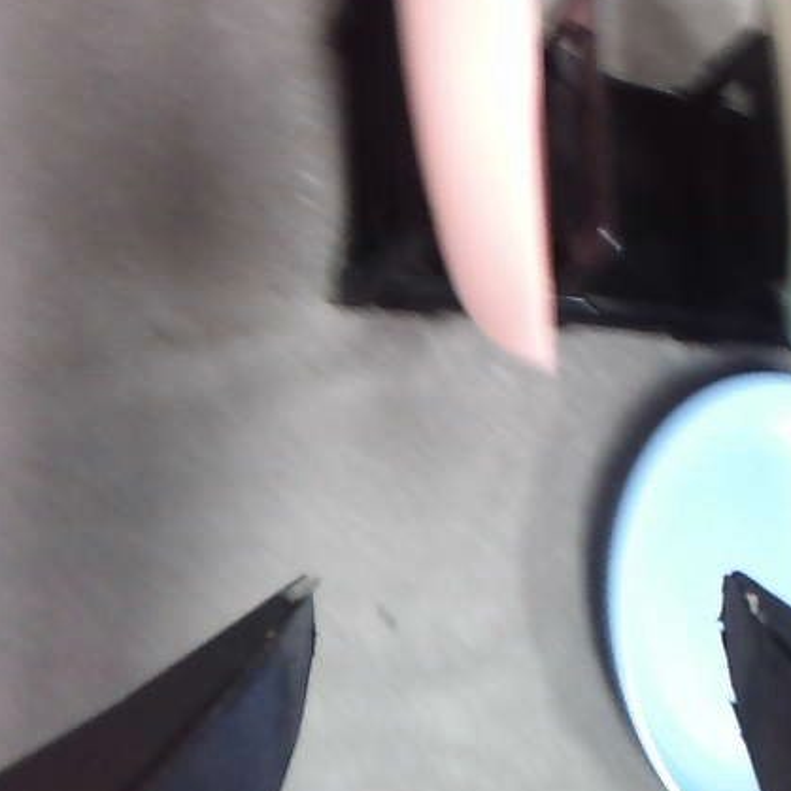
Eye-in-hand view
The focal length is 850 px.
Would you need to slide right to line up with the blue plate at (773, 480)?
yes
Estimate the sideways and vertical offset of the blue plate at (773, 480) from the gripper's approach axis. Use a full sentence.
The sideways and vertical offset from the gripper's axis to the blue plate at (773, 480) is 4.6 in to the right and 4.2 in down.
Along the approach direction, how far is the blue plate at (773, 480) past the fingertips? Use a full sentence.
Measured along the approach axis, the fingertips are short of the blue plate at (773, 480) by 10.2 in.
